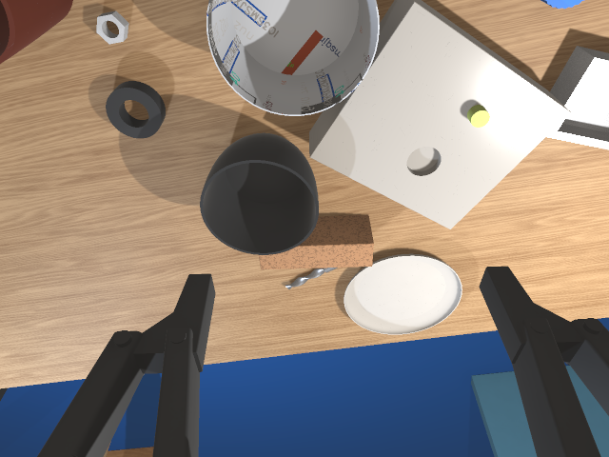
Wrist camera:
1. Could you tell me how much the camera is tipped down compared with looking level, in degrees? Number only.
51
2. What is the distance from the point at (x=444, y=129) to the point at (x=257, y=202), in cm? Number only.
24.7
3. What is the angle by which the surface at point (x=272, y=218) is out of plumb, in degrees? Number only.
13
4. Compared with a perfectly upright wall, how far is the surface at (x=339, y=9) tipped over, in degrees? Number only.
90
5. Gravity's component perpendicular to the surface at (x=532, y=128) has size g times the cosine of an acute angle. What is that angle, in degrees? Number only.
0
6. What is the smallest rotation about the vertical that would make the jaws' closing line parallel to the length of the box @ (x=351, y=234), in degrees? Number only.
2
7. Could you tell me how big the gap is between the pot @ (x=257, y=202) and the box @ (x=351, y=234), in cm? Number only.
1.5
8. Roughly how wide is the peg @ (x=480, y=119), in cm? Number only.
1.8
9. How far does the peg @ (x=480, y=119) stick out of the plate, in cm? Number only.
1.3
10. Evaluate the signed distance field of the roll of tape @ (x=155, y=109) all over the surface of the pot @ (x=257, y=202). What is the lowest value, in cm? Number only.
7.2
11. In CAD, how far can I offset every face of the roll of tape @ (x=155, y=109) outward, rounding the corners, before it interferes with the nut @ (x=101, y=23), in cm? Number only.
4.3
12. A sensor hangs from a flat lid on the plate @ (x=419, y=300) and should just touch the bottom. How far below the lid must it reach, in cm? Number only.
1.4
